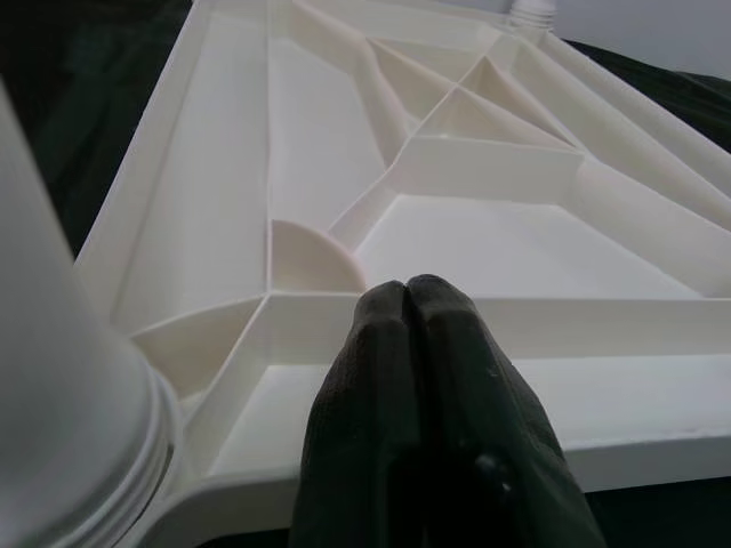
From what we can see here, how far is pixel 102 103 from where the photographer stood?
0.753ft

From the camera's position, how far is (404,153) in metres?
0.210

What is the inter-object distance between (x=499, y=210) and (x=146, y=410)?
19.1cm

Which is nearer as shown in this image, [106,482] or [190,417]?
[106,482]

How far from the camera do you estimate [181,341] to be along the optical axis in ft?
0.365

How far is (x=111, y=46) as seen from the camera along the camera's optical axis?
0.972 feet

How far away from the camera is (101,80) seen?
25.3cm

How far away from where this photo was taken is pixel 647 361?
6.48 inches

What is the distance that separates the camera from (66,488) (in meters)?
0.065

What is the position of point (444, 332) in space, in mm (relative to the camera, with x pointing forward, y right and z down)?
(69, 11, 9)

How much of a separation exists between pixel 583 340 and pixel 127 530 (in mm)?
138

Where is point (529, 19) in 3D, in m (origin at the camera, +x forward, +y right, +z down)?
(0.409, 0.141, -0.225)

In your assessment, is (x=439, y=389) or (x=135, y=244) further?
(x=135, y=244)

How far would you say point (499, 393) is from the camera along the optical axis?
6.1 centimetres

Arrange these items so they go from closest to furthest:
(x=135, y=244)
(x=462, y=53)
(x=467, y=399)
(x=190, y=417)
(x=467, y=399)
(x=190, y=417)
(x=135, y=244)
(x=462, y=53)

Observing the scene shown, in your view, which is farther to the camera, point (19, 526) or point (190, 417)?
point (190, 417)

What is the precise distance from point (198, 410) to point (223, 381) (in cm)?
1.0

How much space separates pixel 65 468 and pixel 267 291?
2.48 inches

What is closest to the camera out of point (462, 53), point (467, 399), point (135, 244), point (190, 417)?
point (467, 399)

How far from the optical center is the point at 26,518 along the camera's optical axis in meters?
0.061

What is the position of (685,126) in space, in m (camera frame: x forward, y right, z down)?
(0.276, 0.188, -0.089)

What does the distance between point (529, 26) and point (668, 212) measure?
0.865ft

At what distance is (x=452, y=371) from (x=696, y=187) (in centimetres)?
24.3
